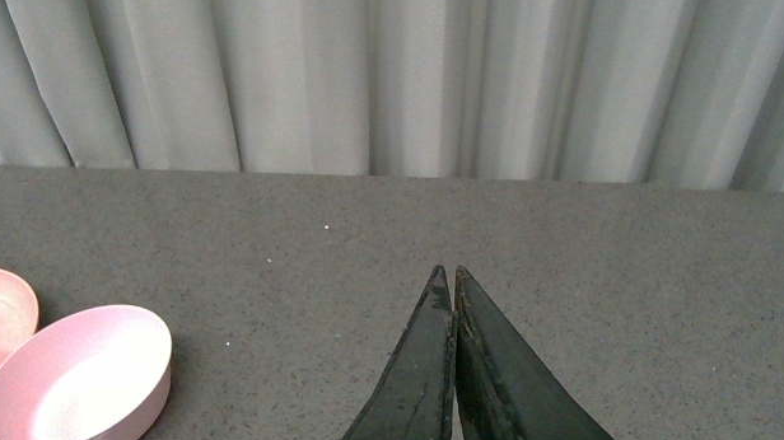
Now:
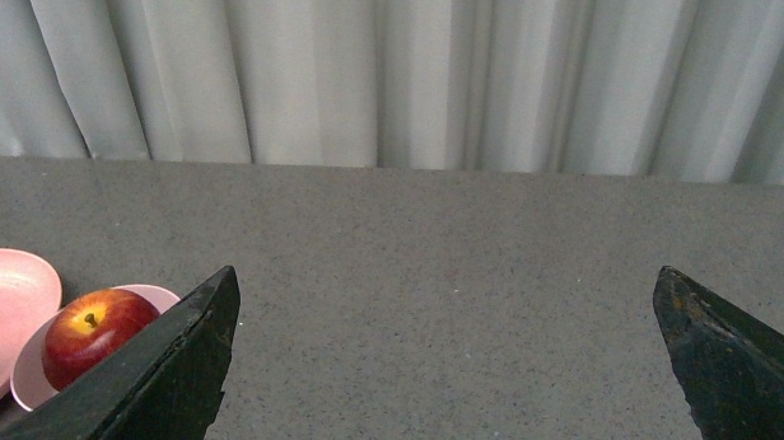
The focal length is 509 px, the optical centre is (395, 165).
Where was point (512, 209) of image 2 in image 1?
[508, 218]
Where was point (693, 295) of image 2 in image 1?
on the gripper
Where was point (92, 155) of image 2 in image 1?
[75, 164]
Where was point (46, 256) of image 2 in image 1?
[24, 272]
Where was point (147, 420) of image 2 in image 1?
on the gripper
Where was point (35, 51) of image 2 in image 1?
[13, 57]
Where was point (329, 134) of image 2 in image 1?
[319, 141]
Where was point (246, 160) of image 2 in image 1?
[234, 168]
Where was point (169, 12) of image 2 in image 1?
[153, 16]
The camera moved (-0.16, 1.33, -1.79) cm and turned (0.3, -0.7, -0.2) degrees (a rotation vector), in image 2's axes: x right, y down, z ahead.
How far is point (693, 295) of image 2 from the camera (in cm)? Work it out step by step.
In image 1: it moves with the camera, so can't triangulate
Estimated depth ≈ 8.8 cm
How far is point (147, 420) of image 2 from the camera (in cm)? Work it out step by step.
In image 1: it moves with the camera, so can't triangulate
Estimated depth ≈ 6.9 cm
